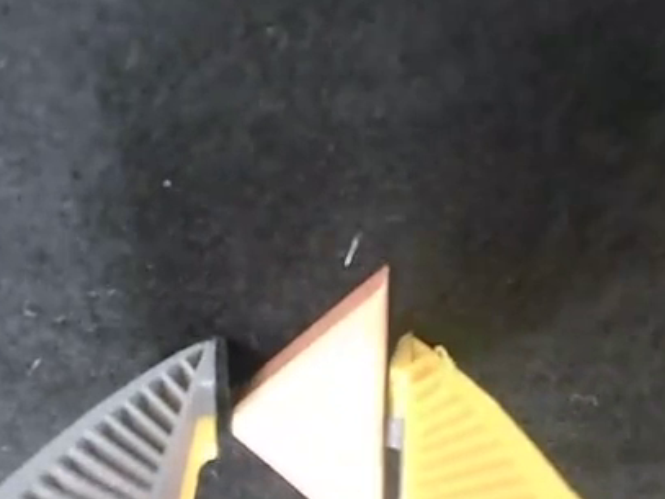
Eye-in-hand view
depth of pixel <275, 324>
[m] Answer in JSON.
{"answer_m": 0.10}
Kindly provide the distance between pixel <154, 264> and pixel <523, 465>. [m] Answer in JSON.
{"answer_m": 0.05}
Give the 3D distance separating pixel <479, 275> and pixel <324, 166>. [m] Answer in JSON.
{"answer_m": 0.03}
